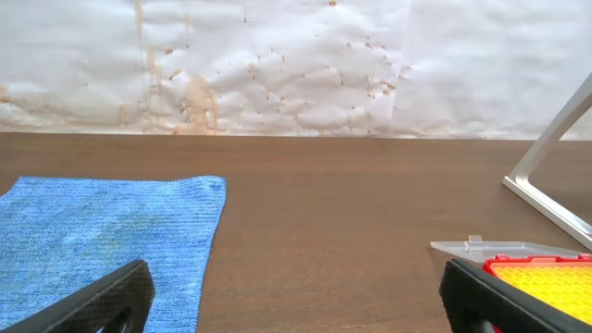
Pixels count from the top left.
Which way to the cloth at pixel (83, 225) from the tool tip, left or right? Answer in JSON.
Answer:
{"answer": "left"}
How far forward until the jaws are level with the cloth at pixel (83, 225)? Measure in cm. A rough figure will do. Answer in JSON.
Answer:
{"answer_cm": 20}
